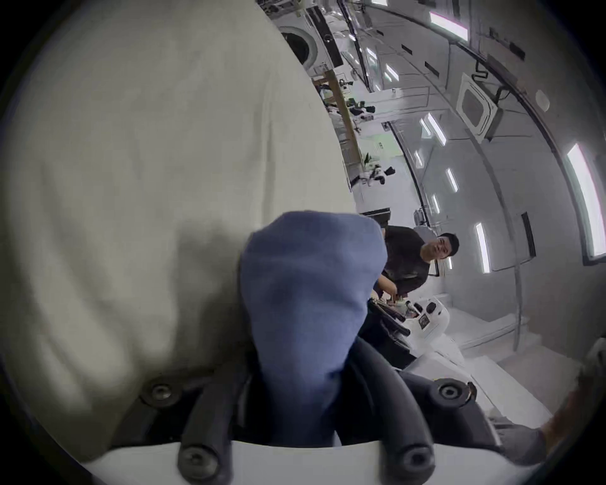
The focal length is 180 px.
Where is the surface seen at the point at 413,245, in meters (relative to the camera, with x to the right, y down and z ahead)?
(0.856, 0.016, 1.224)

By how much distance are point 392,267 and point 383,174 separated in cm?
344.5

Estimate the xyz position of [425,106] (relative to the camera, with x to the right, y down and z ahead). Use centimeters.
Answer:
(474.4, -527.5, 452.4)

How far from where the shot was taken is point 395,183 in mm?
4824

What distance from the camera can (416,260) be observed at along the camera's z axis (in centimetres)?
121.1

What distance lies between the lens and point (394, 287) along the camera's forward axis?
1.185m

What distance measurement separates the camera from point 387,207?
4864mm

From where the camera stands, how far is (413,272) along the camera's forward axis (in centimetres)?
121.8

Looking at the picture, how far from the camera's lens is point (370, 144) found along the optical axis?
4.723 meters

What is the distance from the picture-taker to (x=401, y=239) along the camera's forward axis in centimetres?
125.6

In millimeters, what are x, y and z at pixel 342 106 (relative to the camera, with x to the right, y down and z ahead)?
(372, -1294, 1359)

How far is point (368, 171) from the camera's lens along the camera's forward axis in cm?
392.8

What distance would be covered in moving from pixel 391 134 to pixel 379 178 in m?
2.258

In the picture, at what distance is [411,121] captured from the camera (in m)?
5.365
